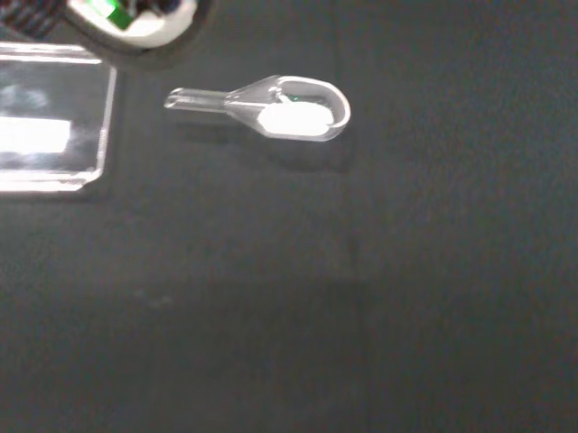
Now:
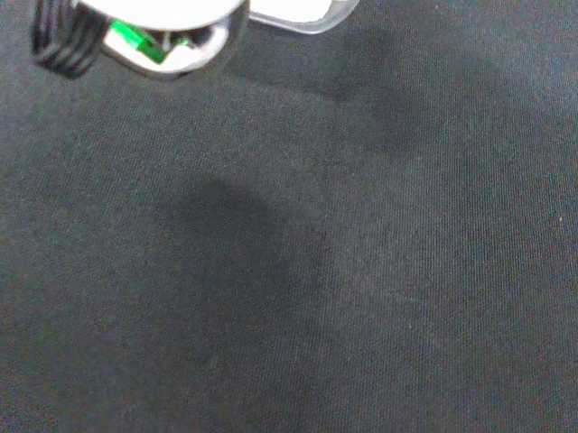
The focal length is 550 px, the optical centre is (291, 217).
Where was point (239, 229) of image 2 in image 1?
[315, 245]
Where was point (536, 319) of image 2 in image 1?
[461, 262]
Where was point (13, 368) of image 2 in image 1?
[237, 320]
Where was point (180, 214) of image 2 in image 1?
[286, 243]
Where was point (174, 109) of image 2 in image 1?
[270, 193]
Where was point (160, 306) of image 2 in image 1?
[289, 285]
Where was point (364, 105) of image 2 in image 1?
[360, 173]
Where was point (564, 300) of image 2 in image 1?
[473, 251]
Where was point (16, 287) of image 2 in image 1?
[227, 287]
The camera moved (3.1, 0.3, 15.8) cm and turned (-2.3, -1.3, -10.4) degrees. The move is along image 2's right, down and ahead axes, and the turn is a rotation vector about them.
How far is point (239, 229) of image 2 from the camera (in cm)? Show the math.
Match in image 1: (315, 245)
Lens distortion: small
With the camera's turn undone = (315, 245) rotated by (2.3, 1.3, 10.4) degrees = (324, 228)
Parallax in x = 324 − 239 = 85 px
Pixels from centre = 324 − 291 = 33 px
Depth = (focal length × move right − pixels from centre × move ahead) / parallax = (550 × 3.1 − 33 × 15.8) / 85 = (1705 − 521.4) / 85 = 1183.6 / 85 = 13.9 cm
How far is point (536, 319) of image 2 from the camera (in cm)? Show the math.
Match in image 1: (461, 262)
Lens distortion: small
With the camera's turn undone = (461, 262) rotated by (2.3, 1.3, 10.4) degrees = (465, 271)
Parallax in x = 465 − 536 = -71 px
Pixels from centre = 465 − 291 = 174 px
Depth = (focal length × move right − pixels from centre × move ahead) / parallax = (550 × 3.1 − 174 × 15.8) / (-71) = (1705 − 2749.2) / (-71) = -1044.2 / (-71) = 14.7 cm
